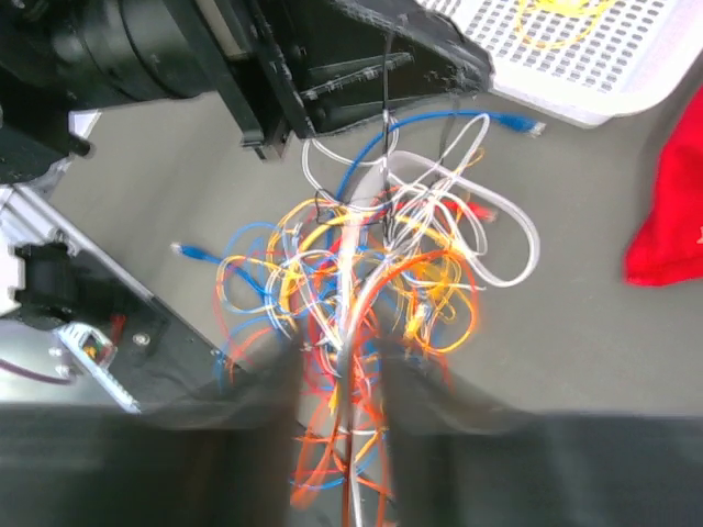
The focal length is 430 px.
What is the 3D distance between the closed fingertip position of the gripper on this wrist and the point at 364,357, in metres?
0.304

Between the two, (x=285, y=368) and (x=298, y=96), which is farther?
(x=298, y=96)

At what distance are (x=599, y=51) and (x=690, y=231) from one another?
0.204 m

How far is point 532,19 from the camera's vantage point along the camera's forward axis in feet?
1.492

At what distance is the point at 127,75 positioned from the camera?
0.182 metres

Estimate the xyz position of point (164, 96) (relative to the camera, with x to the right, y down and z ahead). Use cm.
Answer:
(-8.5, -7.7, 19.3)

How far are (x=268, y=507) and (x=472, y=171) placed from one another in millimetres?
422

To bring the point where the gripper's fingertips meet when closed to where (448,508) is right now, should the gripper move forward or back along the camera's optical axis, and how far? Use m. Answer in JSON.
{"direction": "back", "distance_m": 0.091}

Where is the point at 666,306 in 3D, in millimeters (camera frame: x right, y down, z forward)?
(274, 35, 370)

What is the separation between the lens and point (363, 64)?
0.175 m

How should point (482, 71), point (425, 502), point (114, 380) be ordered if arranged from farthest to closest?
point (114, 380), point (482, 71), point (425, 502)

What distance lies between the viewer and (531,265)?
413 mm

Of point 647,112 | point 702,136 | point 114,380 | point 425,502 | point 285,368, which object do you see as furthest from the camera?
point 114,380

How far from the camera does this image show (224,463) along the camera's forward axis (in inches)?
2.02

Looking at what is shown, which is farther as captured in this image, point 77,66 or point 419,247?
point 419,247

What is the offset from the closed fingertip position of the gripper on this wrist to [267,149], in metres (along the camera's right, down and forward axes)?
(-0.032, -0.070, 0.035)

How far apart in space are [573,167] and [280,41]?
1.163 feet

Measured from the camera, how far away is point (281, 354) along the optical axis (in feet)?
0.351

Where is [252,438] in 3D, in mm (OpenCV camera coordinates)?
(-15, 26, 65)

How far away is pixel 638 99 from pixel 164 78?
32.2 centimetres

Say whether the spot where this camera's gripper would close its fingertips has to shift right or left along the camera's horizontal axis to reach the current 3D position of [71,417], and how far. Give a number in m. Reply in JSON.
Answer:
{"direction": "left", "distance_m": 0.018}

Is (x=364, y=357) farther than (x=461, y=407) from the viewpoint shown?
Yes

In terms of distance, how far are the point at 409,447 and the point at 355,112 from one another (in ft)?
0.504

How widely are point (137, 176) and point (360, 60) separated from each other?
0.533m

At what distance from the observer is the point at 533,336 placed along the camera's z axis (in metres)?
0.400

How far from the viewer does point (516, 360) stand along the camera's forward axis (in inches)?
15.78

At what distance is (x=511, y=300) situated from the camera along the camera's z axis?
1.353 feet
